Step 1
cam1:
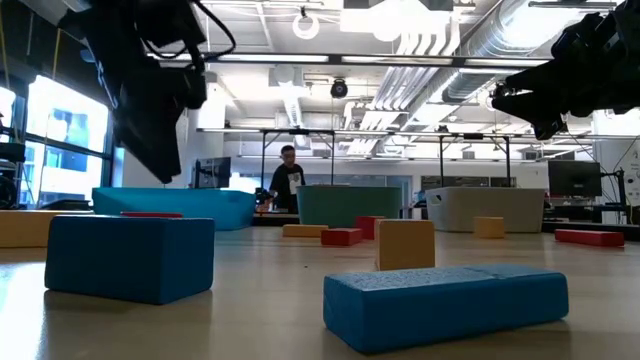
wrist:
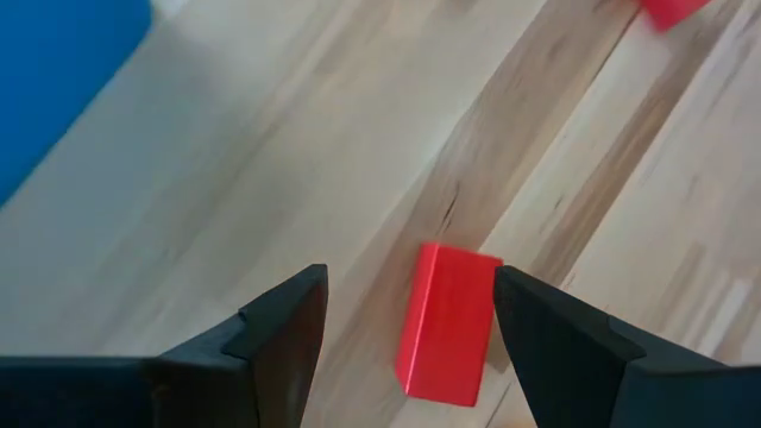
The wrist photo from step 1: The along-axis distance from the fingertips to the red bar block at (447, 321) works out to 1.3 in.
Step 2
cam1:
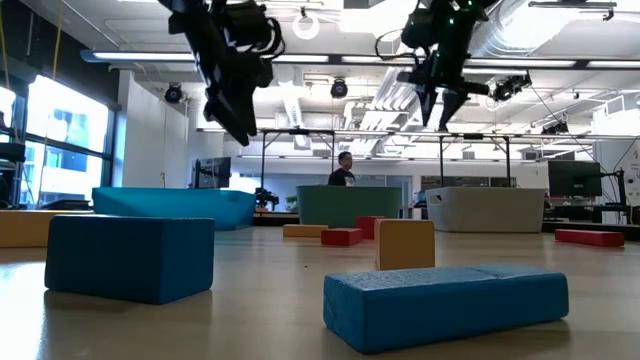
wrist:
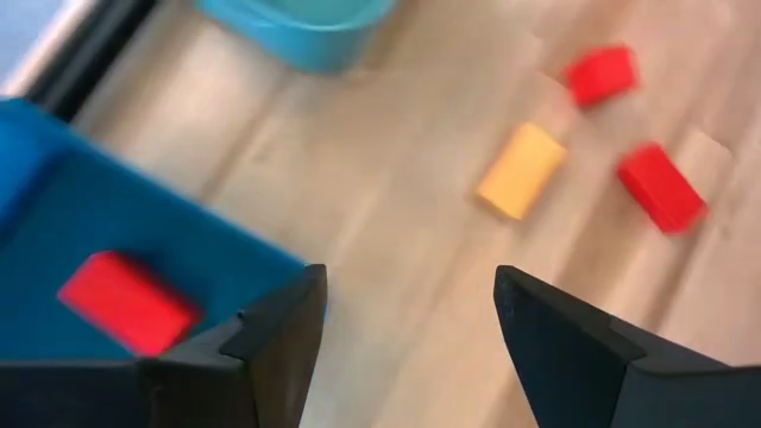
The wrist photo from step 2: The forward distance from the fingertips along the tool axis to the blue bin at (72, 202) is 4.7 in.
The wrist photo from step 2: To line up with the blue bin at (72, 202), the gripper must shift left.
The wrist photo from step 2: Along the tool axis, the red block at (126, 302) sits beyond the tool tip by 2.9 in.
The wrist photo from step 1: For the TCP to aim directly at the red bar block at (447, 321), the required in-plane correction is 0.6 in right and 1.4 in down.
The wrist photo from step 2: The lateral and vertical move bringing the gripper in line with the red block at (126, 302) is 5.7 in left and 2.1 in down.
